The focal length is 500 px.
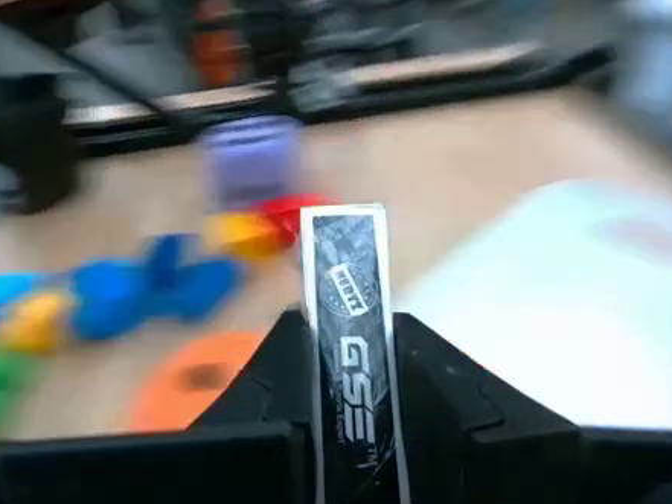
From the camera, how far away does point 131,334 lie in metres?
0.371

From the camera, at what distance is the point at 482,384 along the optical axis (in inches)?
2.88

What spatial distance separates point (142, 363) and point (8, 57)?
43.1 centimetres

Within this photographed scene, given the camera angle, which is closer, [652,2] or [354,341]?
[354,341]

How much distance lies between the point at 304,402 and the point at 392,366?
25mm

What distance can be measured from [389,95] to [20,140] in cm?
43.0

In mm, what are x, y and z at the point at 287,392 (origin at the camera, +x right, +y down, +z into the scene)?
(-7, 20, 69)

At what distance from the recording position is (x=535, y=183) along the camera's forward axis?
0.487 metres

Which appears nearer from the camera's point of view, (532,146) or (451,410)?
(451,410)

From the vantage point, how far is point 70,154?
1.675 ft

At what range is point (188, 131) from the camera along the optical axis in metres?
0.618

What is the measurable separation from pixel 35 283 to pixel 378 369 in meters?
0.388

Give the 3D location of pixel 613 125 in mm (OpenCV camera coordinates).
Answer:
(308, -141, 568)

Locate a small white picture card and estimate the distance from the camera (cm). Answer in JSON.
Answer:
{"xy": [345, 337], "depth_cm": 9.0}

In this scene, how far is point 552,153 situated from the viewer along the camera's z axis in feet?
1.742

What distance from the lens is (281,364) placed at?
0.078 metres

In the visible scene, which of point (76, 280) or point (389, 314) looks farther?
point (76, 280)

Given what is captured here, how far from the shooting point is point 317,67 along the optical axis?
2.109ft
